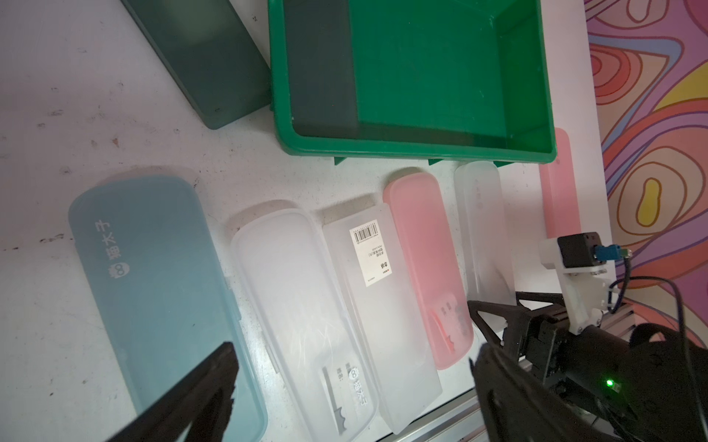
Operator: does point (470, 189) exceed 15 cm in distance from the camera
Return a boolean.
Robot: true
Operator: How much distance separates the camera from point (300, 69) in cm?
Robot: 22.1 cm
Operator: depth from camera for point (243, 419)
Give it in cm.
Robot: 19.8 cm
